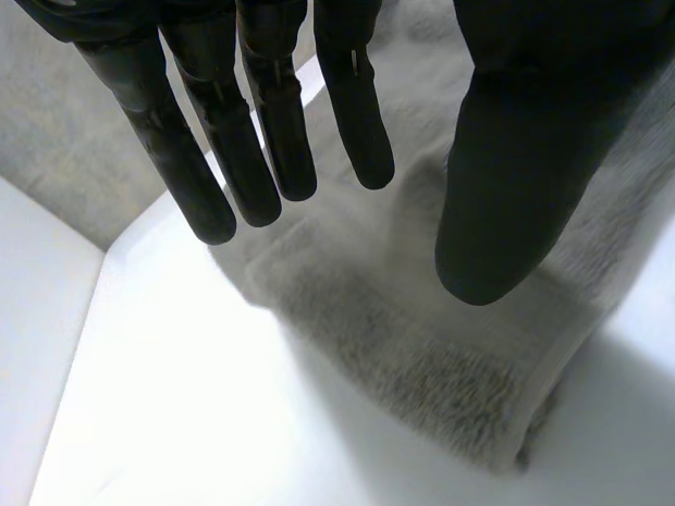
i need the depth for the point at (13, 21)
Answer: 55.6 cm.
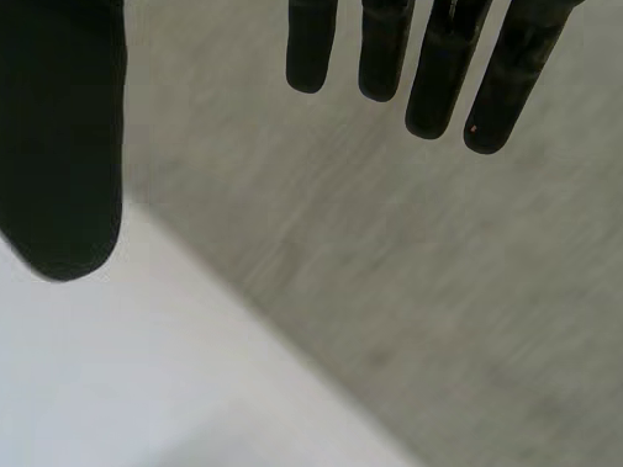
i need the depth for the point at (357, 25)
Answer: 64.7 cm.
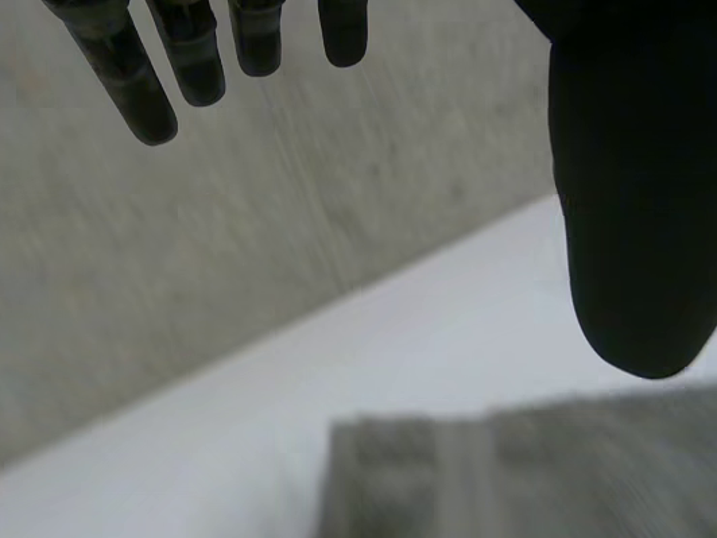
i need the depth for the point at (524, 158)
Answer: 82.8 cm.
